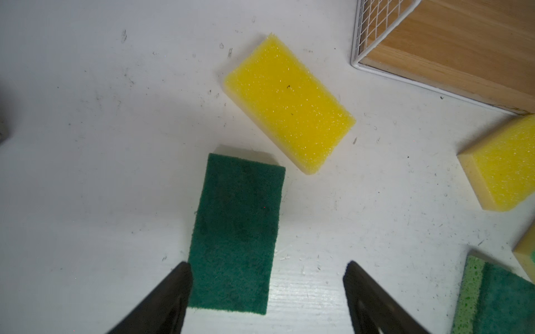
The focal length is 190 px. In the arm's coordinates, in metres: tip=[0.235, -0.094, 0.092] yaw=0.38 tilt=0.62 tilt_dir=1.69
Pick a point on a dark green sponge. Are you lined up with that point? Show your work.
Dark green sponge: pixel (236, 231)
Going straight down, the gripper lands at: (250, 238)
Offset right in the picture ≈ -0.013 m
Offset up in the picture ≈ 0.005 m
Picture right, in the arm's axes = (cos(yaw), sin(yaw)) = (cos(0.38), sin(0.38)) = (0.929, 0.371)
Picture up, in the arm's axes = (-sin(yaw), cos(yaw)) = (-0.371, 0.929)
Move = offset right × picture right + offset up × picture up = -0.013 × (0.929, 0.371) + 0.005 × (-0.371, 0.929) = (-0.014, 0.000) m
Target = tip + move = (0.235, -0.094) + (-0.014, 0.000) = (0.221, -0.094) m
Length of the move = √((-0.014)² + 0.000²) = 0.014 m
Lined up (within 0.02 m)? 0.014 < 0.02, so yes
